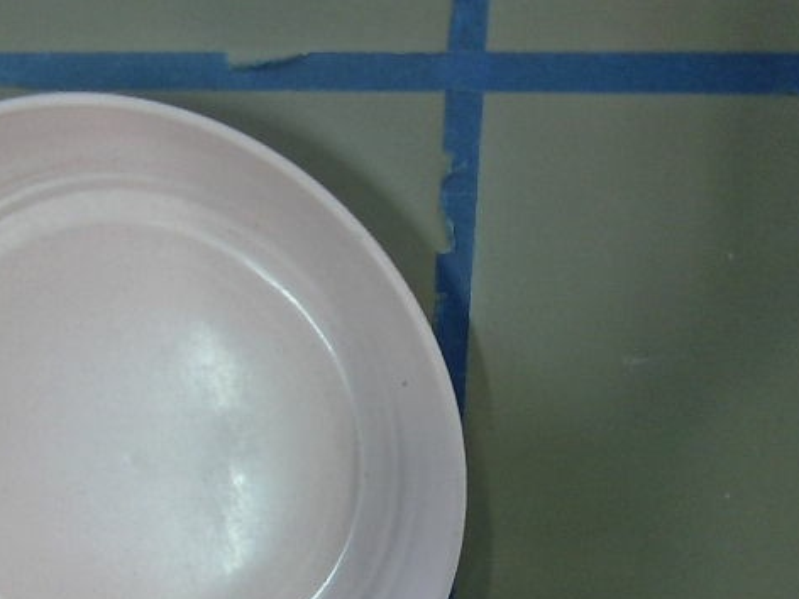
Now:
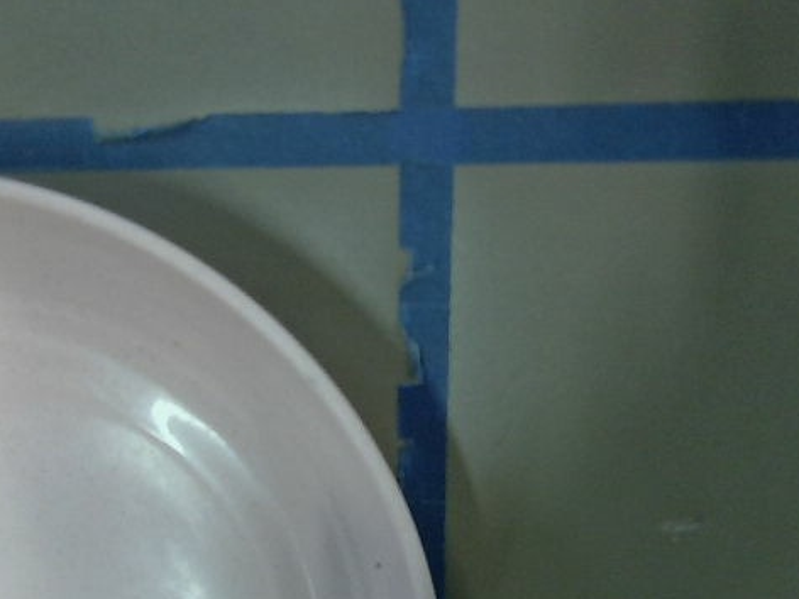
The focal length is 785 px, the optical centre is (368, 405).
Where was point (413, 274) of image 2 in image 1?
[451, 171]
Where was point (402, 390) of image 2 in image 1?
[439, 255]
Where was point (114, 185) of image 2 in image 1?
[238, 101]
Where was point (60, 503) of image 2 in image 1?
[181, 340]
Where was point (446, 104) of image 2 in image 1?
[479, 48]
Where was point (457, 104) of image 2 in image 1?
[487, 49]
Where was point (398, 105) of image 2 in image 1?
[446, 49]
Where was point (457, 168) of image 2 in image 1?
[486, 95]
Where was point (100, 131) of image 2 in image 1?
[232, 62]
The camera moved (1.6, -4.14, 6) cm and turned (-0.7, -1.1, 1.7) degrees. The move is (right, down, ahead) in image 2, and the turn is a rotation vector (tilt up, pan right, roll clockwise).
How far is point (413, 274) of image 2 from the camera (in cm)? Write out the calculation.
In image 1: (451, 171)
Lens distortion: small
Without the rotation = (451, 171) rotated by (0.7, 1.1, -1.7) degrees = (459, 157)
Shift in y = 157 - 274 = -117 px
Pixels from centre = 157 - 405 = -248 px
Depth = (focal length * move down - pixels from centre * move ahead) / shift = (785 * (-4.14) - (-248) * 6) / (-117) = (-3249.9 - (-1488)) / (-117) = -1761.9 / (-117) = 15.1 cm
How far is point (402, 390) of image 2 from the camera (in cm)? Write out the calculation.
In image 1: (439, 255)
Lens distortion: small
Without the rotation = (439, 255) rotated by (0.7, 1.1, -1.7) degrees = (450, 242)
Shift in y = 242 - 390 = -148 px
Pixels from centre = 242 - 405 = -163 px
Depth = (focal length * move down - pixels from centre * move ahead) / shift = (785 * (-4.14) - (-163) * 6) / (-148) = (-3249.9 - (-978)) / (-148) = -2271.9 / (-148) = 15.4 cm
